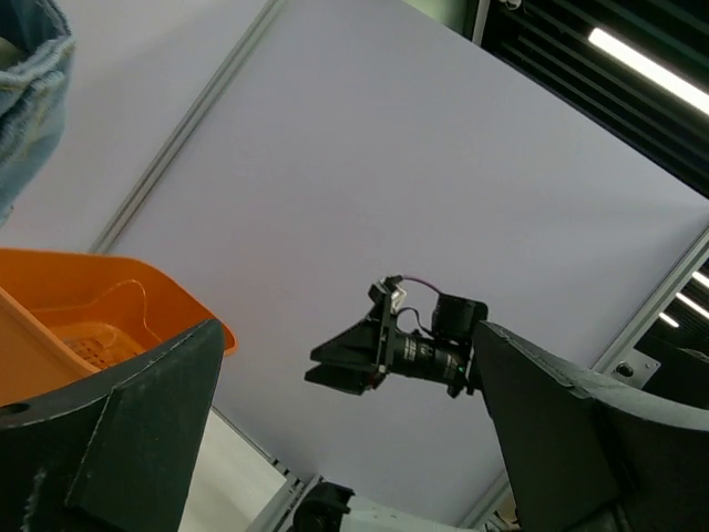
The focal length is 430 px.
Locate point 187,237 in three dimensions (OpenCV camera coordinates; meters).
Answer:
(-0.396, -0.076, 1.014)

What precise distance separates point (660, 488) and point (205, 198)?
41.26 inches

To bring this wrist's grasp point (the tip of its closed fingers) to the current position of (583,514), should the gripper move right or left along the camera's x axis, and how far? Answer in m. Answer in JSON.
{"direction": "right", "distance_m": 0.045}

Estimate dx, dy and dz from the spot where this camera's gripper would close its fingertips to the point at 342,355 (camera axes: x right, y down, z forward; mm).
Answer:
(-14, 83, 370)

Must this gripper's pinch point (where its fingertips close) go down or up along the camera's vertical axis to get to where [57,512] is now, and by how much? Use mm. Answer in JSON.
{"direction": "down", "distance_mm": 19}

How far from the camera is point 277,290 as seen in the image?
0.967 m

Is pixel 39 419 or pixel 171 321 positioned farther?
pixel 171 321

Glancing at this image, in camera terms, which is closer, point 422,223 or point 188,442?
point 188,442

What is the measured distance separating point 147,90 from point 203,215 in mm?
283

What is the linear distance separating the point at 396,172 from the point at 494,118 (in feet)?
0.767

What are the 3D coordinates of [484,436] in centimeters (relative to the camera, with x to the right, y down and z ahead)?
(26.1, 33.8, 87.4)

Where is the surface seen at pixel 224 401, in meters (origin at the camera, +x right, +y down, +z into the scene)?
(-0.298, 0.298, 0.975)

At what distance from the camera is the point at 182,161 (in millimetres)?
1026

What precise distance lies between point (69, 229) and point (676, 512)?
112.8 cm

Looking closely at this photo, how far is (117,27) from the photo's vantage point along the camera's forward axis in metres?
0.739

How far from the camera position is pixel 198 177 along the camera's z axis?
101.7 centimetres

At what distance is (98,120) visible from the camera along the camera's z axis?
32.64 inches

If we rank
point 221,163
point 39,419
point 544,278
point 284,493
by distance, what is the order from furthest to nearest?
point 221,163 > point 544,278 > point 284,493 > point 39,419

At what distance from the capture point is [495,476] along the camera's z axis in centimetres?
86.6

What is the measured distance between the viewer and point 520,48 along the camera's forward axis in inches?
114.89

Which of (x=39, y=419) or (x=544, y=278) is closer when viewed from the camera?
(x=39, y=419)

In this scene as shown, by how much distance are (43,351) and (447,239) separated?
0.708m

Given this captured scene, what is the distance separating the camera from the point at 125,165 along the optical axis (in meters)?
0.964

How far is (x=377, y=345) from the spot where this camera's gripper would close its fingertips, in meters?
0.383

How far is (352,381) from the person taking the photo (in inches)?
21.69

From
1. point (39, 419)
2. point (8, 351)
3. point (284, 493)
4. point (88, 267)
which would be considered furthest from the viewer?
point (284, 493)

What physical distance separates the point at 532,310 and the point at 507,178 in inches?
10.84
